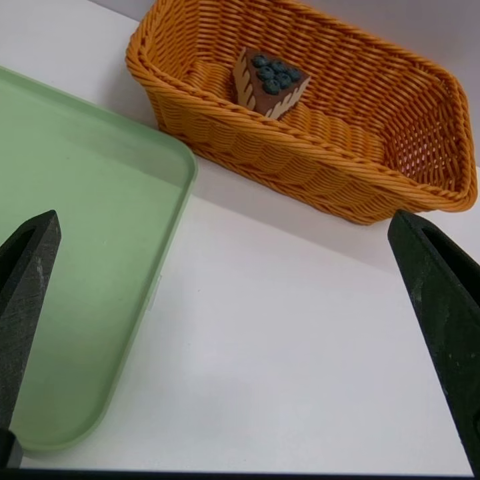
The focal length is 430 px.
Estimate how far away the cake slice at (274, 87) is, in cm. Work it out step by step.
Real span ≈ 6.8 cm
Edges: (234, 69), (298, 99)
Span in the image = √((298 − 234)² + (99 − 69)²) = 71 px
Depth = focal length × real span ÷ span in the image = 430 × 6.8 ÷ 71 = 41.2 cm
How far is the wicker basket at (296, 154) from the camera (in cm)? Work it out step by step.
Real span ≈ 29.2 cm
Edges: (137, 29), (476, 181)
Span in the image = √((476 − 137)² + (181 − 29)²) = 372 px
Depth = focal length × real span ÷ span in the image = 430 × 29.2 ÷ 372 = 33.8 cm
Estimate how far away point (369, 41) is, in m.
0.415
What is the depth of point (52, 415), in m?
0.258
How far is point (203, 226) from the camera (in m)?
0.359
